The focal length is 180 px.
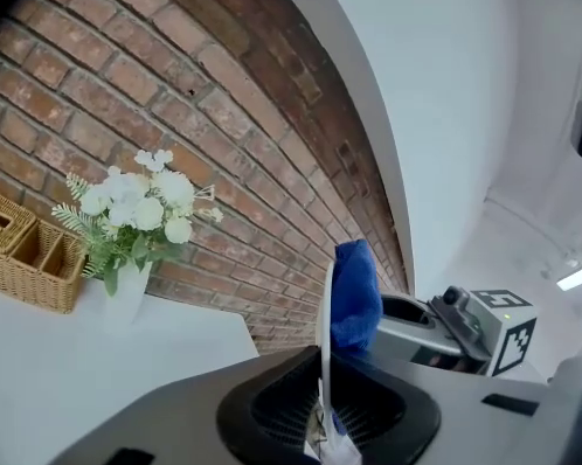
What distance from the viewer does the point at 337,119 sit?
0.423 metres

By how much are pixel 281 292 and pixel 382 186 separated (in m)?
0.575

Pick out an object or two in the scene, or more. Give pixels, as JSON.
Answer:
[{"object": "plate", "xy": [325, 309]}, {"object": "wicker basket", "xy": [11, 247]}, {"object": "brick wall", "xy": [180, 87]}]

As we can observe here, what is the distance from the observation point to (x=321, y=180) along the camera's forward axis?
50.1cm

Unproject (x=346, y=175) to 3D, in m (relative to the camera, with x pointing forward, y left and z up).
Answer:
(0.531, -0.168, 0.181)

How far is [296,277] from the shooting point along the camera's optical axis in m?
0.656

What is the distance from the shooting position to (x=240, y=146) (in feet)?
1.198

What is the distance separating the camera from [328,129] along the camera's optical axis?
0.429m

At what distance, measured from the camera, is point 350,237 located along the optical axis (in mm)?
698

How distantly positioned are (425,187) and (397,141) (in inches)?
11.27

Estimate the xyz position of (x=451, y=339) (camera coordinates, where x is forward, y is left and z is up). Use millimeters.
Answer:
(89, -127, -82)

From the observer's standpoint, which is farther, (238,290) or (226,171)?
(238,290)

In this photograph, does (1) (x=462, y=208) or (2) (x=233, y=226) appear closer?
(2) (x=233, y=226)

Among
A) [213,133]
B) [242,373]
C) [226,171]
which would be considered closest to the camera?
[242,373]

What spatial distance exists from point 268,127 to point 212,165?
141 millimetres

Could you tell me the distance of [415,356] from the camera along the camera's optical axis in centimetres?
8.9

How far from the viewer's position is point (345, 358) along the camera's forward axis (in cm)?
7.6

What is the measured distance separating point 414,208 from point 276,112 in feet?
1.788
